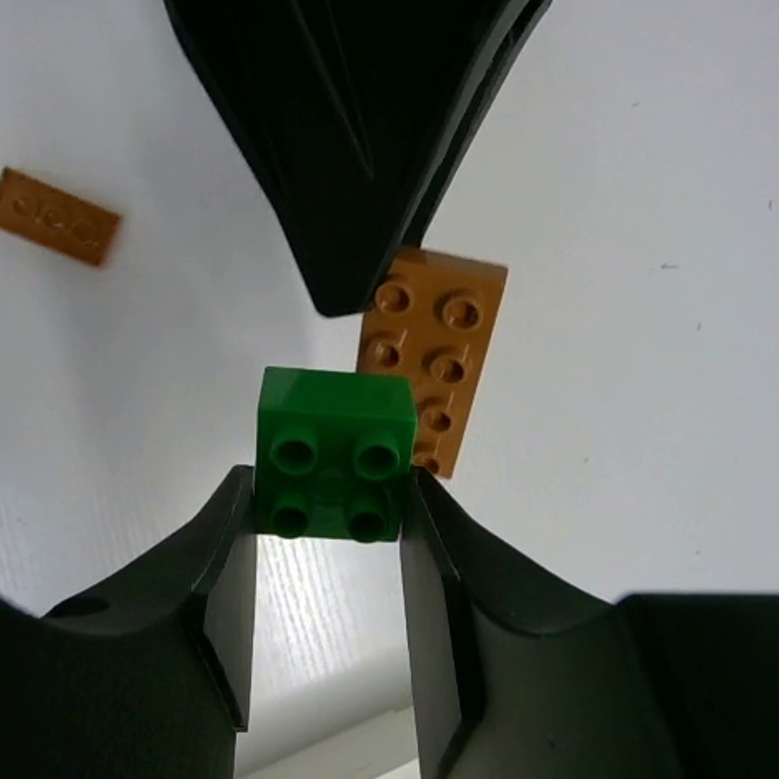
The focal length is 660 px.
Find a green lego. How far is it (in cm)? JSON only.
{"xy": [337, 430], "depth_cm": 12.7}
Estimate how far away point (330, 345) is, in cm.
37.9
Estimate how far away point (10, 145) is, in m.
0.344
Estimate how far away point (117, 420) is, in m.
0.357
